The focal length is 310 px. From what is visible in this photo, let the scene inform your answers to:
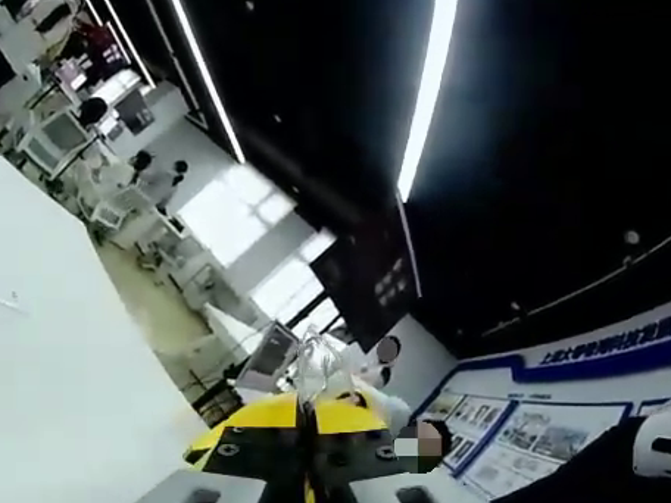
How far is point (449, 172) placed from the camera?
2.53m

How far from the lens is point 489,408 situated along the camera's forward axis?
2.35 metres

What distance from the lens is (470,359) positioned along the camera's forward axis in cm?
399.5

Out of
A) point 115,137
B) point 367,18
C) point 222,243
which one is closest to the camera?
point 367,18

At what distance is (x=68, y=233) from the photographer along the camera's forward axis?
2.381ft

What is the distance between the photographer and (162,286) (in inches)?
164.57

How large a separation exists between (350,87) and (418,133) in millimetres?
1068

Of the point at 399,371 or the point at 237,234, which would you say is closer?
the point at 399,371

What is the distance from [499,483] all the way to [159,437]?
1944 millimetres

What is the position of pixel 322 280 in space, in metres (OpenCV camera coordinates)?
(-0.034, 0.079, 0.856)

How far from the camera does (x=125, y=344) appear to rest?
0.64 meters

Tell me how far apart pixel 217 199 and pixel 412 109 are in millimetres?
4446

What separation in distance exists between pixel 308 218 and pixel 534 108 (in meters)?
4.34

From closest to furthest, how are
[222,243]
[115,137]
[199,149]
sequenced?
[115,137] → [222,243] → [199,149]

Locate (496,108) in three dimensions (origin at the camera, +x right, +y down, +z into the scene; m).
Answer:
(1.112, -0.954, 1.744)

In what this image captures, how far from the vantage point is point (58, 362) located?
34.6cm

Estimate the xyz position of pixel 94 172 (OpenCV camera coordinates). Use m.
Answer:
(-2.260, -0.759, 2.238)

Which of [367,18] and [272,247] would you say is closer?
[367,18]

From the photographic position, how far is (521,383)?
2.19 m

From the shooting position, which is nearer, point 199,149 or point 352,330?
point 352,330

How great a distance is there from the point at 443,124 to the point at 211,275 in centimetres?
409.4

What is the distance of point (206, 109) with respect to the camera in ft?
17.49

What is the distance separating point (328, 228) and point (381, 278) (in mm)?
4443
